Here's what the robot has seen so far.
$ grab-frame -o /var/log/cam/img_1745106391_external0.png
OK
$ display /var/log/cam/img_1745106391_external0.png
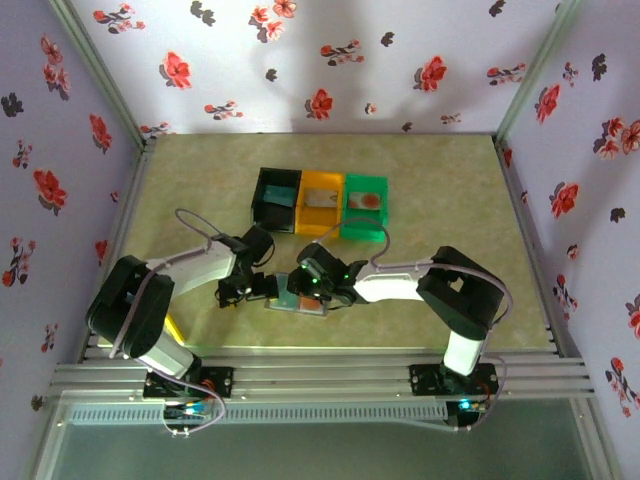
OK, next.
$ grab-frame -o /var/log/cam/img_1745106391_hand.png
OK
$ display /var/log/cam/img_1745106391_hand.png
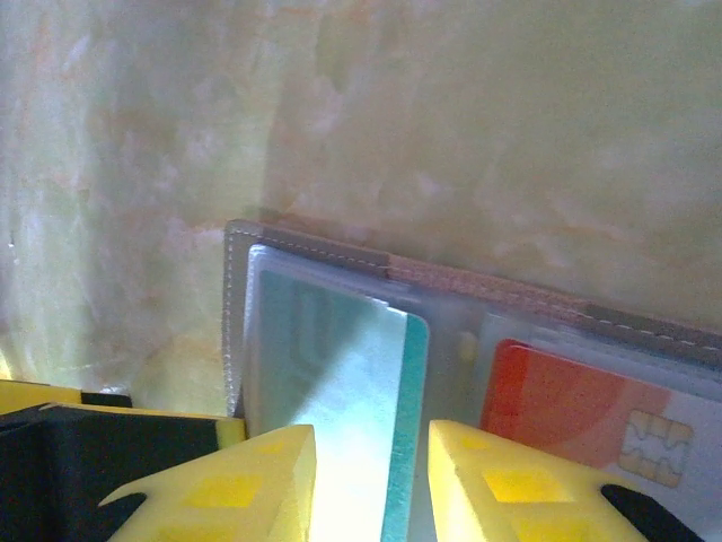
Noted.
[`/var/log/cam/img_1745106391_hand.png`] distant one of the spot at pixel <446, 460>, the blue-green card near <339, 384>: the blue-green card near <339, 384>
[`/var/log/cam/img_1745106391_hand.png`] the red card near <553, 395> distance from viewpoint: 8.2 cm
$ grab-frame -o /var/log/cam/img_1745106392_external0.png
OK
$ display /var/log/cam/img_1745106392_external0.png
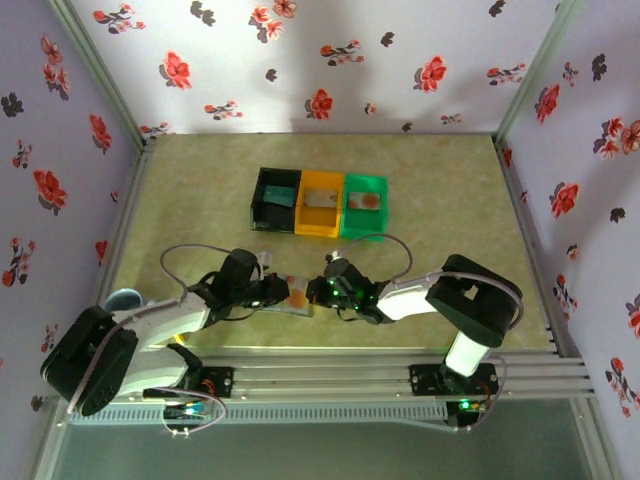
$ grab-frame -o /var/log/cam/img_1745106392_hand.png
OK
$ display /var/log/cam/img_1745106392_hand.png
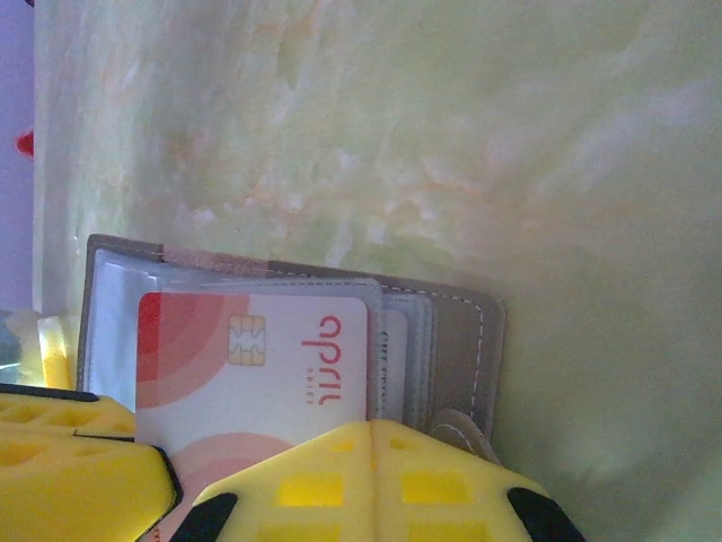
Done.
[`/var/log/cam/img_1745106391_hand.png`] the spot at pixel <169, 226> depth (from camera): 16.6 cm
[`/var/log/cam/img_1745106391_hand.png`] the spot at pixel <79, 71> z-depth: 19.7 cm
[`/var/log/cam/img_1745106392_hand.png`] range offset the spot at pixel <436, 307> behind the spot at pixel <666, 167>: 3.0 cm
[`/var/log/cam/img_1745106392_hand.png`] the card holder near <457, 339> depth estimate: 9.5 cm
